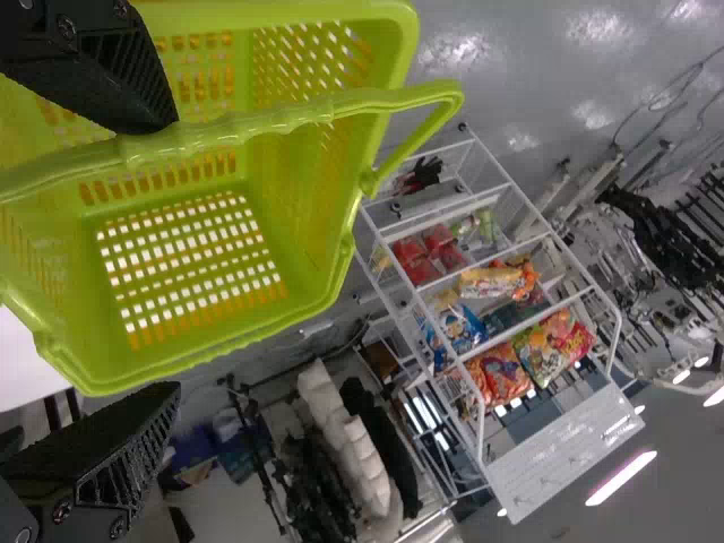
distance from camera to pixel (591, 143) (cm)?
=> Looks like 307.9 centimetres.
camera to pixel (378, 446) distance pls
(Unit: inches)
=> 127.8 inches or so.
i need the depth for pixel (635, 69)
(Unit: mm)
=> That's 2495 millimetres.
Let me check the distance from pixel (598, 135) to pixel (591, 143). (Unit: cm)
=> Just about 7.0 centimetres.
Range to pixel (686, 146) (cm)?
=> Roughly 435.4 centimetres from the viewpoint.
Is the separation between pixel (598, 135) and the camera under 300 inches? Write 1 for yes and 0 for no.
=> 1
